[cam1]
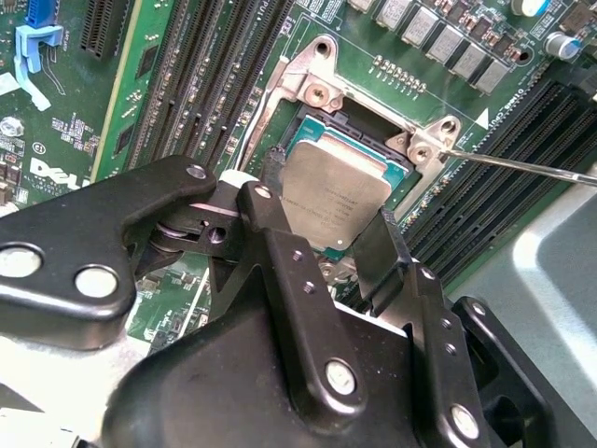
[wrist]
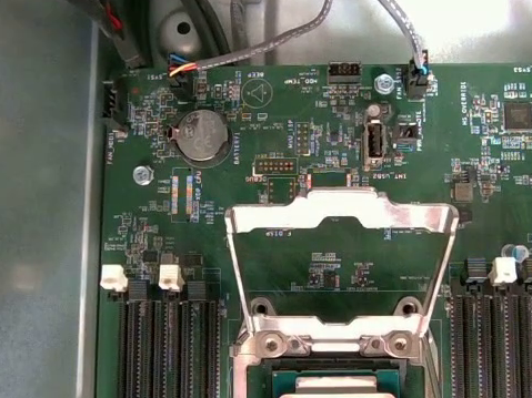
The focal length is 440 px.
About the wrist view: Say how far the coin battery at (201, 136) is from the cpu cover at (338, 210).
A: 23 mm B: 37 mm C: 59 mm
C
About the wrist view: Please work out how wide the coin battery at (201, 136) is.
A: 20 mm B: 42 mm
A
